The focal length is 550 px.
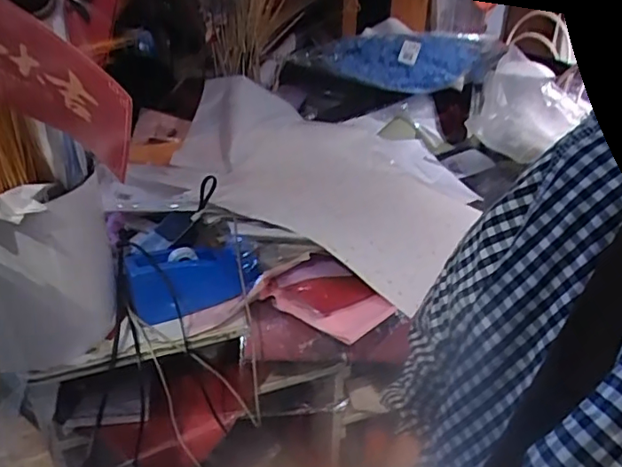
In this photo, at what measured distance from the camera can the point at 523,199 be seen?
0.279 m

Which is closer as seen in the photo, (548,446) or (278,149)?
(548,446)

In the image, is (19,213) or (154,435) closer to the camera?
(19,213)

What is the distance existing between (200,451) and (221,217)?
1.313 feet

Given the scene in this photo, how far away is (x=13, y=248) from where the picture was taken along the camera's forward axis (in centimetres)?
70.5

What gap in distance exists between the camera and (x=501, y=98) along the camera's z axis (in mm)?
1222

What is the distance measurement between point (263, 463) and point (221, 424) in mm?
219

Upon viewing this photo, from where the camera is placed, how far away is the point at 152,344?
33.52 inches

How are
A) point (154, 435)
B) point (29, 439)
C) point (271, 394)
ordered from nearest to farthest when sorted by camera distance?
point (154, 435), point (271, 394), point (29, 439)

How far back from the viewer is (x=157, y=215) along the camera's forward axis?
1.049 m

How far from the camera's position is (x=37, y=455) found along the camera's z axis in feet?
5.079

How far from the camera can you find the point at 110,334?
0.871 m

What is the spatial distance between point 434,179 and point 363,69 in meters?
0.304

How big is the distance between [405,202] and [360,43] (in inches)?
16.39

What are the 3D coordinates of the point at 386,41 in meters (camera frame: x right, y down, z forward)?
(0.177, -0.451, 1.302)

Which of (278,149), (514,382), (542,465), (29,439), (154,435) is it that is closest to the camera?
(542,465)

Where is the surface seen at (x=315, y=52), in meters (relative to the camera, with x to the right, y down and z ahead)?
(0.011, -0.433, 1.331)

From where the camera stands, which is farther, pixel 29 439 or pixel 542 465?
pixel 29 439

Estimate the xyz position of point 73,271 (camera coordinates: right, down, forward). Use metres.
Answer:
(-0.340, 0.054, 0.793)

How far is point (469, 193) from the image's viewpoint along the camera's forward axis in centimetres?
123.0

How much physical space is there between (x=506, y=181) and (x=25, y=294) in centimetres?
105.9

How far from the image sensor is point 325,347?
0.915m

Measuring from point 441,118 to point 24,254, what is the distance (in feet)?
3.398
